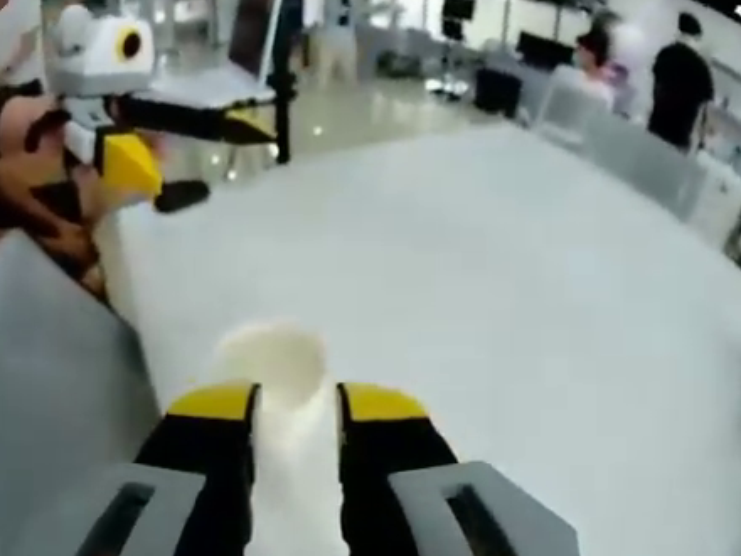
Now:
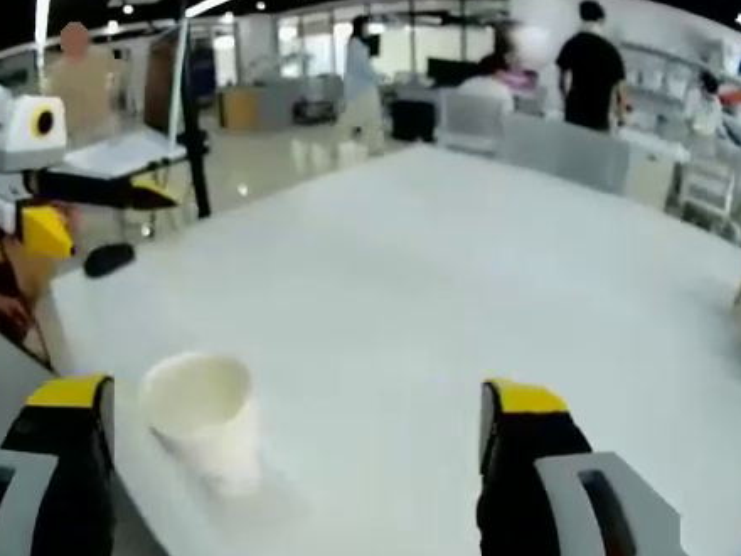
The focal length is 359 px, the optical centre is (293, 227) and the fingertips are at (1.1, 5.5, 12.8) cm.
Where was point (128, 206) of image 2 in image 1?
[220, 140]
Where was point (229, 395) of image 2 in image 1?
[307, 371]
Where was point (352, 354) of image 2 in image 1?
[419, 336]
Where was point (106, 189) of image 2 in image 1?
[198, 120]
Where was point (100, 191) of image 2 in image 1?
[190, 122]
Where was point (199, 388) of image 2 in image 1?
[276, 358]
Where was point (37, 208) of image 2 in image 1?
[121, 135]
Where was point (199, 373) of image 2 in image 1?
[280, 343]
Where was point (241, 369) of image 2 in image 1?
[320, 345]
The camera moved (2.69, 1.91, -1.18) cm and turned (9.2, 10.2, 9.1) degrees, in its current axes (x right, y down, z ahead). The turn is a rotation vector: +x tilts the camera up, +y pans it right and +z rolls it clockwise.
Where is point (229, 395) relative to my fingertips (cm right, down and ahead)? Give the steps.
Match in image 1: (307, 371)
Lens distortion: too large to triangulate
Depth ≈ 22.4 cm
Right of the camera ≈ -4.4 cm
Down from the camera ≈ 11.5 cm
Offset = (right, down, depth) − fingertips = (-4.4, 11.5, 22.4) − (1.1, 5.5, 12.8) = (-5.5, 6.0, 9.6) cm
Would closing now pinch that exact spot? no
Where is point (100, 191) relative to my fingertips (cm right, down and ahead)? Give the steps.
Match in image 1: (190, 122)
Lens distortion: too large to triangulate
Depth ≈ 28.4 cm
Right of the camera ≈ -17.2 cm
Down from the camera ≈ -3.2 cm
Offset = (right, down, depth) − fingertips = (-17.2, -3.2, 28.4) − (1.1, 5.5, 12.8) = (-18.3, -8.7, 15.6) cm
Would closing now pinch that exact spot? no
